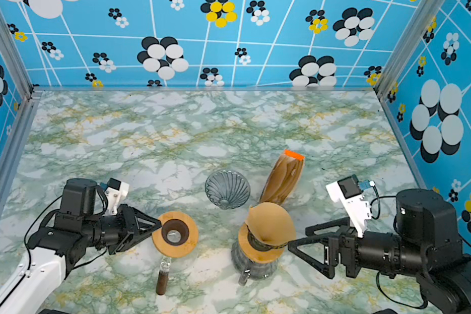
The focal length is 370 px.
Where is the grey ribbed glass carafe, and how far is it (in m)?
(246, 268), 0.795 m
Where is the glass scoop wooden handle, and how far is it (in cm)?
(161, 287), 79.5 cm
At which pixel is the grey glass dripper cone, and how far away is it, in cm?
(225, 189), 95.2 cm
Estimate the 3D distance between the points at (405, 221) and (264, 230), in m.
0.317
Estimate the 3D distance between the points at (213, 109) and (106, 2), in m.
0.455
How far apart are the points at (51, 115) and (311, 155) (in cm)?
79.5
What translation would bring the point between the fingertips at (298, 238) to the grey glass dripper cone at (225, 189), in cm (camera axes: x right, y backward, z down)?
-9.0, -30.5, -3.0
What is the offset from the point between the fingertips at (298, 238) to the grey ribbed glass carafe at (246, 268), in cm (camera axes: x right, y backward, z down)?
-6.5, -14.8, 11.1
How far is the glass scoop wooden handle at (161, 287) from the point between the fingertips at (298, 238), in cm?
32.5
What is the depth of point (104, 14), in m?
1.069
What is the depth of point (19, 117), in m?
1.222
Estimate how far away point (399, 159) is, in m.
1.054
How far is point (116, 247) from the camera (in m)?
0.735
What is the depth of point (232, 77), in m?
1.245
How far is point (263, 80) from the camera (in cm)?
124.9
